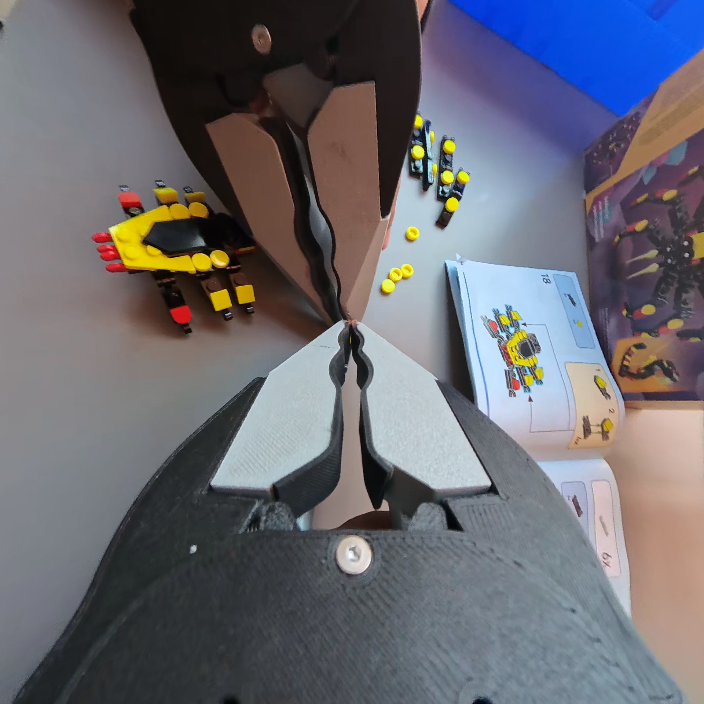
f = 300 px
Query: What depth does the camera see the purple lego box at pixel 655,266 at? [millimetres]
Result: 173 millimetres
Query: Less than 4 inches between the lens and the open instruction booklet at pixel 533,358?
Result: no
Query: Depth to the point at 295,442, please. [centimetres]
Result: 7.5 centimetres
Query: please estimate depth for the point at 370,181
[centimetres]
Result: 10.8 centimetres
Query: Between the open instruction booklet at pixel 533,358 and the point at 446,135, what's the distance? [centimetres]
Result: 16.6 centimetres
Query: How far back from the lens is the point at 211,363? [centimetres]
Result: 15.2 centimetres
